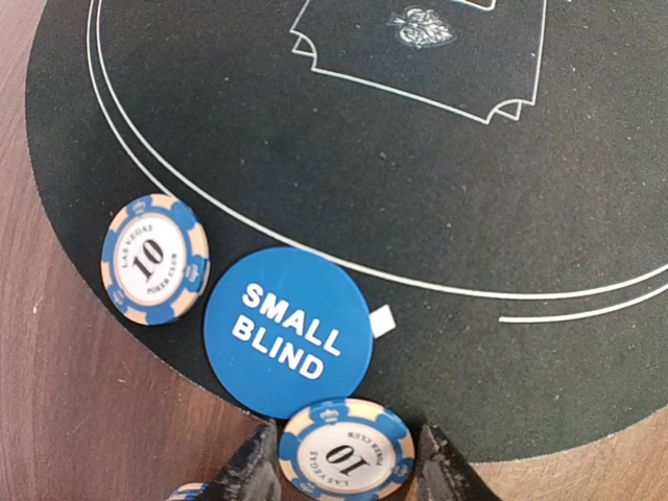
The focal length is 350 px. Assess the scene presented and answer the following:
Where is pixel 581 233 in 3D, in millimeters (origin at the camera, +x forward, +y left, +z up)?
(94, -76, 9)

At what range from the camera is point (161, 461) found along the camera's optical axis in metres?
0.101

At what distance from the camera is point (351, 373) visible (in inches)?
3.68

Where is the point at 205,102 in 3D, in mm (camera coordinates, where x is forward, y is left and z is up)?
(105, 47, 54)

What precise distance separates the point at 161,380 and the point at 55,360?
0.056m

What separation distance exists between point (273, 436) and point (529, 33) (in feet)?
0.519

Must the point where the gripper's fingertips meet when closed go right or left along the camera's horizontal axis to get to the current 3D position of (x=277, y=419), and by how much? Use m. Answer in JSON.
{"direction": "left", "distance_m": 0.021}

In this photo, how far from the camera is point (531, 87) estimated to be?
98 mm

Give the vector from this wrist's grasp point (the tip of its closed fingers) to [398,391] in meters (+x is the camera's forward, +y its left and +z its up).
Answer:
(0.002, -0.015, 0.016)

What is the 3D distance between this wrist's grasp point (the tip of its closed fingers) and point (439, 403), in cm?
2.9

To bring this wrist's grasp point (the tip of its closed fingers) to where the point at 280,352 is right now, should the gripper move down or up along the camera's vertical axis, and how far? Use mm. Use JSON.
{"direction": "up", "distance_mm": 28}

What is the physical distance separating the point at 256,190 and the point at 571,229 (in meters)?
0.098

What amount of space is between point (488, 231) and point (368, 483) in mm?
82

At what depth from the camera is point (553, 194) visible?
0.312 ft

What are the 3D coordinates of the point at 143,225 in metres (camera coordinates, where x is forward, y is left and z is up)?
(0.096, 0.062, 0.011)

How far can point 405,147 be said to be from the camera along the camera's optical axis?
9.9cm

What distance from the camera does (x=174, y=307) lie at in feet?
0.309

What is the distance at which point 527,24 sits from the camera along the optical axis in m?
0.099

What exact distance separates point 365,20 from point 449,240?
0.081m

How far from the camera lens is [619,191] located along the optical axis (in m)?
0.093

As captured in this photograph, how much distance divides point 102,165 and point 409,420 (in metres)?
0.137

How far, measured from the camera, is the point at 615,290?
9.2cm
